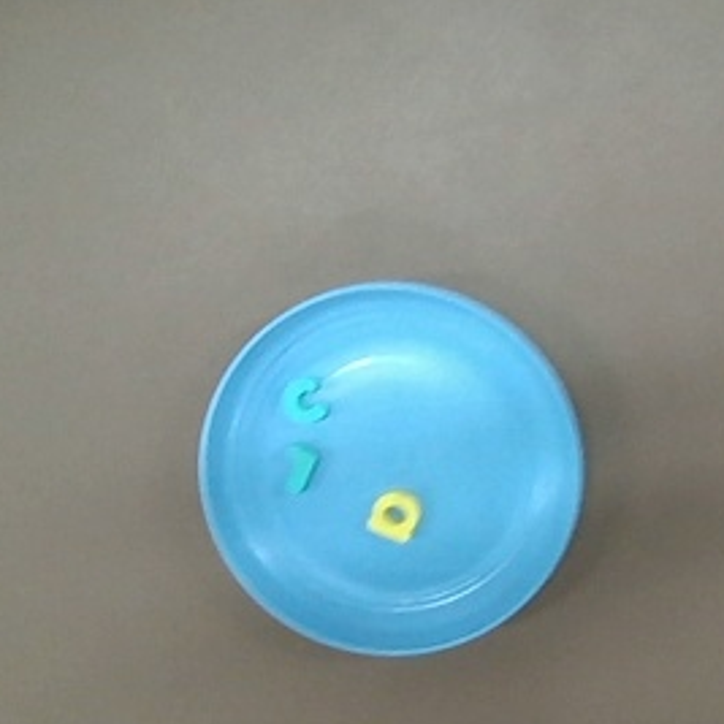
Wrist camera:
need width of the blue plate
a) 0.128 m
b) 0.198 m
b

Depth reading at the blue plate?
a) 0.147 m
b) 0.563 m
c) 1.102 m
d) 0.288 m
b

